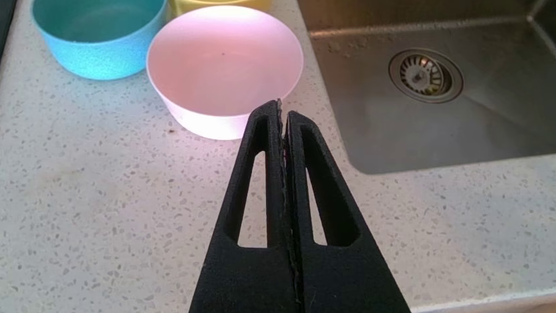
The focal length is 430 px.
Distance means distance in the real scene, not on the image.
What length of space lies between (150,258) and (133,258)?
12mm

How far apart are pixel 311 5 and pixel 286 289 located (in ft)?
2.188

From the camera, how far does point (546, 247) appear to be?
0.317m

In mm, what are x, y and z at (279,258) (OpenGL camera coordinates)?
(0, -19, -84)

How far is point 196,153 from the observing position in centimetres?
33.4

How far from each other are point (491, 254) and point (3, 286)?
0.326 metres

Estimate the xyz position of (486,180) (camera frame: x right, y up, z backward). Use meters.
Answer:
(0.157, -0.017, -0.343)

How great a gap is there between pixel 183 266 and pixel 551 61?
0.723m

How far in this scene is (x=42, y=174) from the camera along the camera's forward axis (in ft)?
1.029

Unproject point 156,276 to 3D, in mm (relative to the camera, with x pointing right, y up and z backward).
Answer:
(-80, -78, -280)

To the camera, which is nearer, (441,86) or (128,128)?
(128,128)

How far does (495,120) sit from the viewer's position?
2.181 ft

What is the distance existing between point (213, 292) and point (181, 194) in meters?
0.246

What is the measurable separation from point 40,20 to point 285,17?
0.747 ft

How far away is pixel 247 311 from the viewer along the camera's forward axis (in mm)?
75

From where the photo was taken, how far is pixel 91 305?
266mm

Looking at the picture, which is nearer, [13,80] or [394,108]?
[13,80]

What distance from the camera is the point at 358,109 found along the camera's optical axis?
656mm

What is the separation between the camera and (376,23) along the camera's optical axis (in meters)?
0.748

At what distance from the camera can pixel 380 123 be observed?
64.3 cm
